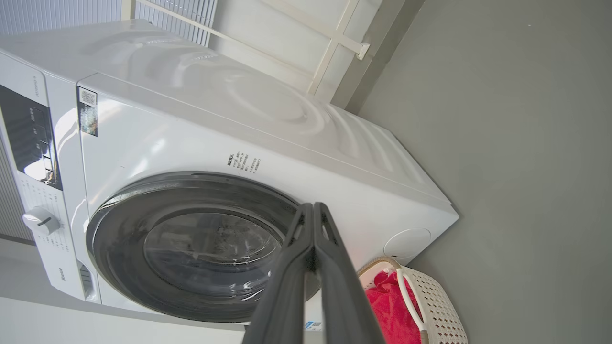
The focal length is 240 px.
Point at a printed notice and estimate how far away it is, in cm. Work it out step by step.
Pixel: (243, 161)
Opposite edges: (229, 156), (259, 167)
Apparent span = sqrt((259 - 229)^2 + (167 - 156)^2) = 32 px
Actual span: about 4.8 cm
Depth = focal length * actual span / apparent span = 240 * 4.8 / 32 = 36.0 cm
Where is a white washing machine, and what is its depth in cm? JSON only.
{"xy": [192, 148], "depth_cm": 34.6}
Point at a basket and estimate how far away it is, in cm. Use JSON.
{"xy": [441, 326], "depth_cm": 37.5}
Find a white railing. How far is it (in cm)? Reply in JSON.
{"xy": [332, 32], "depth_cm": 105.1}
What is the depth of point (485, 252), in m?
0.44
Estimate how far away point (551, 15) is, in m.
0.42
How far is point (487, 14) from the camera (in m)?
0.58
